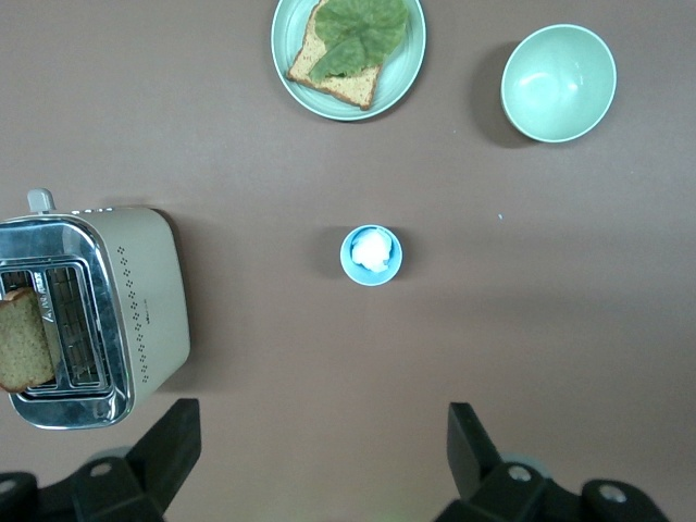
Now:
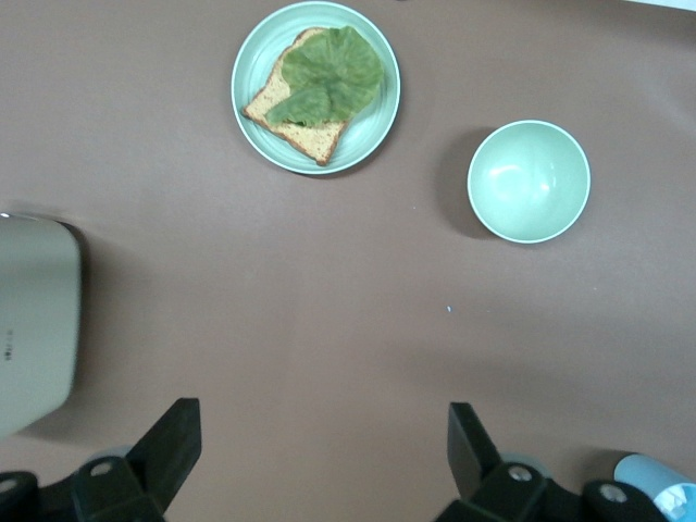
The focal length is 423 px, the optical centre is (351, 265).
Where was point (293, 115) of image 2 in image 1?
[333, 69]
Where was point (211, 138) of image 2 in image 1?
[261, 106]
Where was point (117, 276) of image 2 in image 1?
[206, 245]
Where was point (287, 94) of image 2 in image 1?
[323, 50]
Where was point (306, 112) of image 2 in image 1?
[344, 63]
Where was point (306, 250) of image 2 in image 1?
[364, 189]
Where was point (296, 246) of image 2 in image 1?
[355, 187]
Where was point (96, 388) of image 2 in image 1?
[209, 343]
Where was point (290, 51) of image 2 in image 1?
[319, 9]
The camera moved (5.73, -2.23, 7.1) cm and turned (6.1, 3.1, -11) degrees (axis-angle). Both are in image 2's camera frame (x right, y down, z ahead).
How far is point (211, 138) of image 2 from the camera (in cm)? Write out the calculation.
In image 1: (261, 106)
Lens distortion: small
Corrected for the turn = (261, 106) rotated by (-6.1, -3.1, 11) degrees = (268, 138)
Shift in x = 268 − 211 = 57 px
Pixels from centre = 268 − 351 = -83 px
Depth = (focal length × move right − pixels from centre × move ahead) / shift = (423 × 5.73 − (-83) × 7.1) / 57 = (2423.79 − (-589.3)) / 57 = 3013.09 / 57 = 52.9 cm
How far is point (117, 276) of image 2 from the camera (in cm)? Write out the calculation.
In image 1: (206, 245)
Lens distortion: small
Corrected for the turn = (206, 245) rotated by (-6.1, -3.1, 11) degrees = (183, 260)
Shift in x = 183 − 117 = 66 px
Pixels from centre = 183 − 351 = -168 px
Depth = (focal length × move right − pixels from centre × move ahead) / shift = (423 × 5.73 − (-168) × 7.1) / 66 = (2423.79 − (-1192.8)) / 66 = 3616.59 / 66 = 54.8 cm
